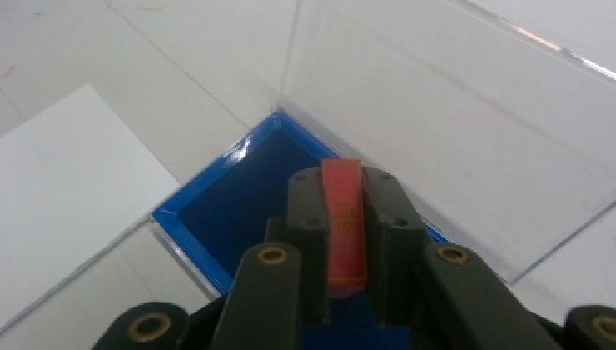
> how far away is the spot at (180, 269) from the camera in this shot
I need it in cm. Use a full sentence.
The spot at (180, 269) appears at a camera distance of 16.8 centimeters.
> Camera distance of the spot at (475, 187)? I need it in cm. Use a full sentence.
From the lens, the spot at (475, 187) is about 18.3 centimeters away.
> Which is closer: the spot at (442, 125), the spot at (272, 45)? Use a full sentence.
For the spot at (442, 125) versus the spot at (272, 45), closer to the camera is the spot at (442, 125).
> Under 9 centimeters from the camera, the spot at (112, 130)?
No
